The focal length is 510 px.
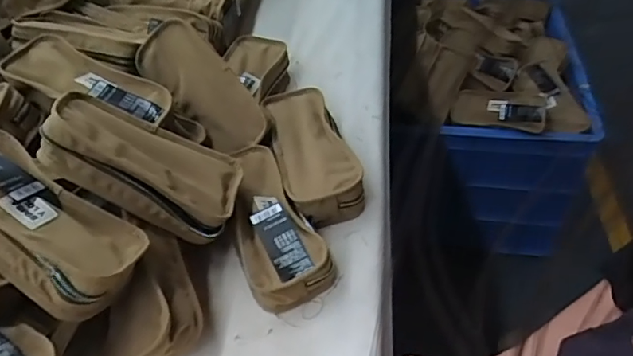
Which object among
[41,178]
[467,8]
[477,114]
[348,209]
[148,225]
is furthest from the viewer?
[467,8]

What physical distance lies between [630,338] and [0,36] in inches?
31.32

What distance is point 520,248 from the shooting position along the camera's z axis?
135.1cm

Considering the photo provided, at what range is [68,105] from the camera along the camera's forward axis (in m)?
0.483

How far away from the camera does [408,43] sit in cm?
107.3

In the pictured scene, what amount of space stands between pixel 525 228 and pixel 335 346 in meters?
0.959

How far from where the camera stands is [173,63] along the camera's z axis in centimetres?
62.0

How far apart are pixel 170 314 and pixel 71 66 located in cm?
32.9

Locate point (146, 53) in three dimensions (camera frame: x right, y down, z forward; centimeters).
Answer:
(-21.0, -15.4, 62.1)

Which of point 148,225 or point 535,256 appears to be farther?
point 535,256

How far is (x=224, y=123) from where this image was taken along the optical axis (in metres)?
0.620

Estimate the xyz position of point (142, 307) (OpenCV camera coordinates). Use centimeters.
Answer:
(-15.2, 11.3, 44.8)

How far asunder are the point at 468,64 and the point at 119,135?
0.878 metres

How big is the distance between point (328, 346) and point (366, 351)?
0.037m

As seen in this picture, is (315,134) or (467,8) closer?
(315,134)

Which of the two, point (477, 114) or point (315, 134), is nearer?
point (315, 134)

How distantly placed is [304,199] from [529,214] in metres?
0.913

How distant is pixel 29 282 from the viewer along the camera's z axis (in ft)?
1.314

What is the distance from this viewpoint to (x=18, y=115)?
21.18 inches

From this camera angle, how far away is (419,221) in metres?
1.297

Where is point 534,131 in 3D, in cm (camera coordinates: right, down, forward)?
(44.9, -9.7, 104.8)

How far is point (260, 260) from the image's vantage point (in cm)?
50.4

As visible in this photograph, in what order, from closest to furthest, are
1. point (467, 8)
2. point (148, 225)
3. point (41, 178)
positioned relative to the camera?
1. point (41, 178)
2. point (148, 225)
3. point (467, 8)
